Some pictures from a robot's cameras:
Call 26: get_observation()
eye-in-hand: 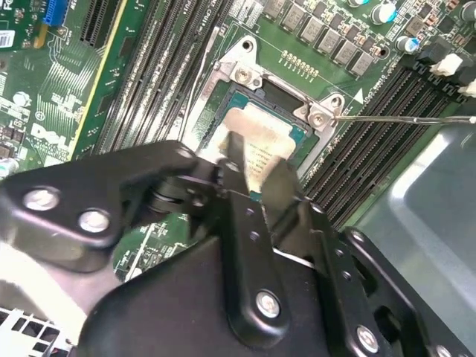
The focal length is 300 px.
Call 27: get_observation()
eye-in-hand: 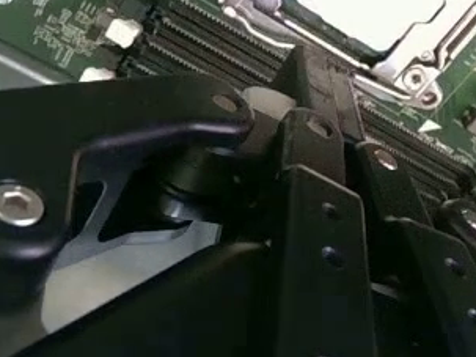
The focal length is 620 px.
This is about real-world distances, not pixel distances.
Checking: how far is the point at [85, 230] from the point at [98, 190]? 0.6 cm
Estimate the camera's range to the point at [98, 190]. 9.4 cm
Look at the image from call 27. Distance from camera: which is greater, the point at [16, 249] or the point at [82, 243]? The point at [82, 243]
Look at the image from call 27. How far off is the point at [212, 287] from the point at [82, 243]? 2.6 cm
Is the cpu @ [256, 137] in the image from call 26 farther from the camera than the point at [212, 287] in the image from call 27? Yes
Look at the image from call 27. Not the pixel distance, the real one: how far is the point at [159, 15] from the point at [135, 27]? 0.9 cm
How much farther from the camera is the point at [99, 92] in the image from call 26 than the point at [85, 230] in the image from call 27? 3.8 cm
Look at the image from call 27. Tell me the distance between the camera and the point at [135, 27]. 19.7 cm
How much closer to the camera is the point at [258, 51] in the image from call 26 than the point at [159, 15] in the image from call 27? 4.8 cm
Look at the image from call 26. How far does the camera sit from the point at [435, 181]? 16.5 cm
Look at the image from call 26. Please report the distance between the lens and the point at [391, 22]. 14.4 cm
